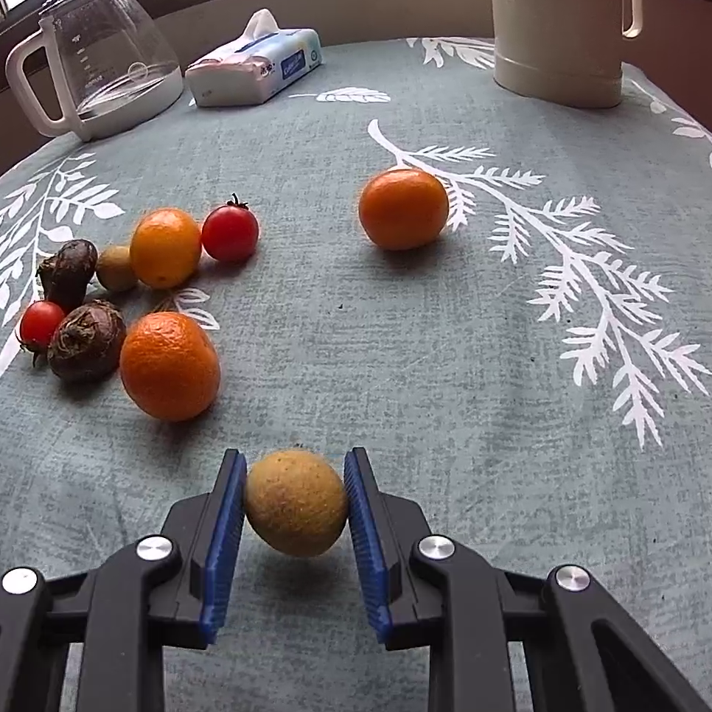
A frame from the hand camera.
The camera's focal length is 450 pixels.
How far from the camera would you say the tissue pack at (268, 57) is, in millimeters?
~374 mm

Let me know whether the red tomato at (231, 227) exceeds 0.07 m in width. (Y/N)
N

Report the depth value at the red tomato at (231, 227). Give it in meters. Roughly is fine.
~0.22 m

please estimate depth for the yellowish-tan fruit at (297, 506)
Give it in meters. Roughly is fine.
~0.10 m

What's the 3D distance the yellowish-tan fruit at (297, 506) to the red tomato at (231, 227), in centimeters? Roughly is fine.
~16 cm

